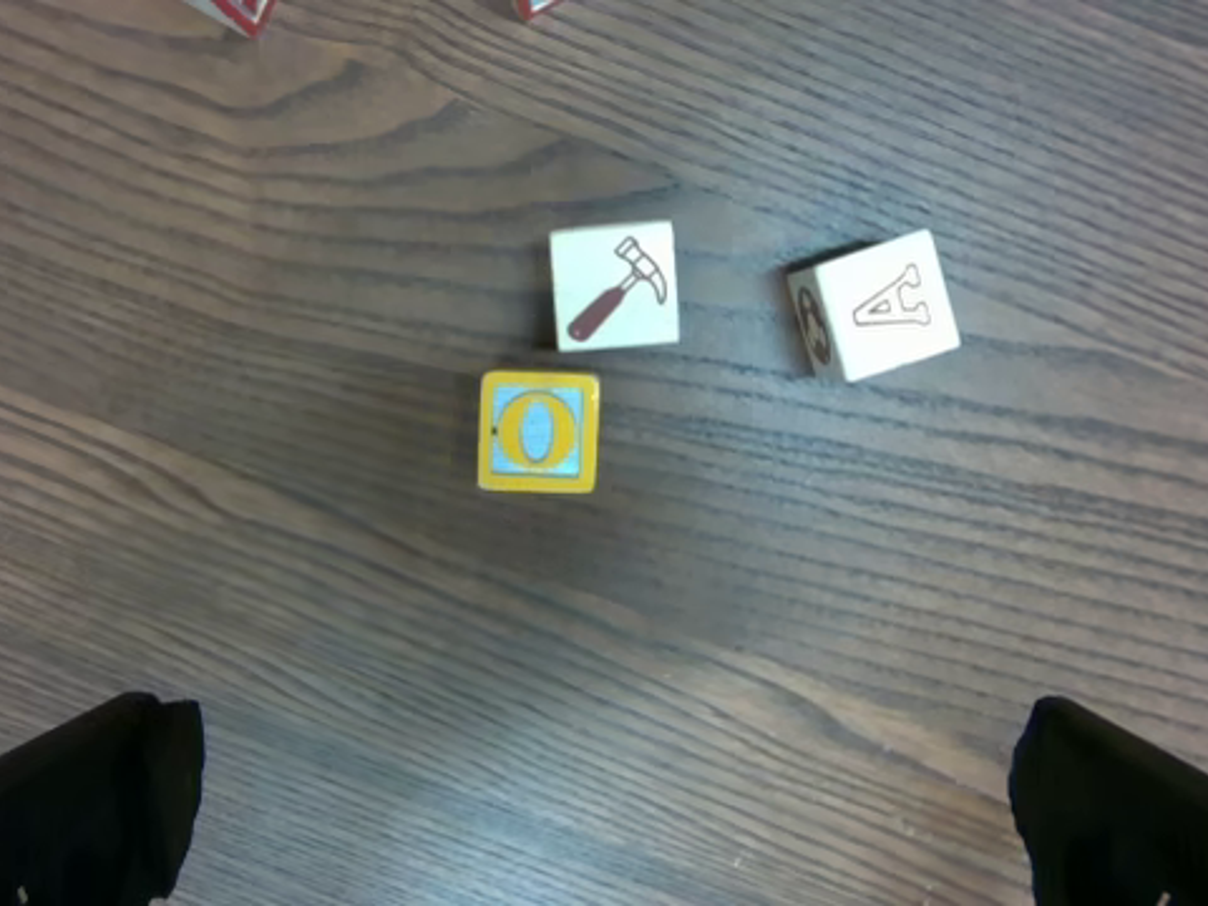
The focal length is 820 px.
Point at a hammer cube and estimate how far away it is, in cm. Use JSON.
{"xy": [615, 290], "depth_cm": 20.0}
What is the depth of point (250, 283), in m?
0.232
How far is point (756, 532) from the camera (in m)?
0.238
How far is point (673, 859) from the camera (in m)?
0.253
